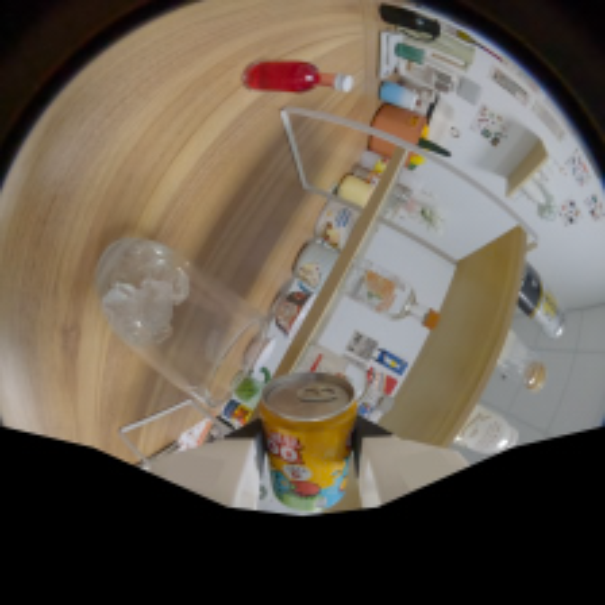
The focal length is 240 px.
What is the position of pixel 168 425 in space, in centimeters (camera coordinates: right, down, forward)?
(-25.9, 23.5, 35.8)

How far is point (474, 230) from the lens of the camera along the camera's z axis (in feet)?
3.895

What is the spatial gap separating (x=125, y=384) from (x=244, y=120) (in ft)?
1.061

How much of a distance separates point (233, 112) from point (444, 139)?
79.1 cm

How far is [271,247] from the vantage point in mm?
428

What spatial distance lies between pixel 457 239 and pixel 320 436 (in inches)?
70.97

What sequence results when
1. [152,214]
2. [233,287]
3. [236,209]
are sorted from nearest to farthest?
[152,214]
[236,209]
[233,287]

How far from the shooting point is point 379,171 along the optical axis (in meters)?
0.617

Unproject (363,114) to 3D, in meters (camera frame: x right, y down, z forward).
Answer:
(0.156, -0.490, 0.443)

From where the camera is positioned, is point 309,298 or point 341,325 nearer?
point 309,298

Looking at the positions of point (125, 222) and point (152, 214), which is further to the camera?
point (152, 214)

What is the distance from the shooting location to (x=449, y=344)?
0.261 metres

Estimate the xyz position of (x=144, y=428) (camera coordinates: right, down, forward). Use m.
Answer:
(-0.256, 0.201, 0.276)

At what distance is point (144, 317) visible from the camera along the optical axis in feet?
0.343

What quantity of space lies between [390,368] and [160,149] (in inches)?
82.34

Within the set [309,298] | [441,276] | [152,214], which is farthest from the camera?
[441,276]

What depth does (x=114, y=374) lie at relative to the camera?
0.186 metres

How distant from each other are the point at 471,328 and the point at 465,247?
64.14 inches

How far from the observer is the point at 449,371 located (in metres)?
0.226

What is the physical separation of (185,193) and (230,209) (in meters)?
0.083

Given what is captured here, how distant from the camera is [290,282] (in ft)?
2.187

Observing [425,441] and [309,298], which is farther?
[309,298]

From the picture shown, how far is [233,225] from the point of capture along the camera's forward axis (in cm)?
28.2
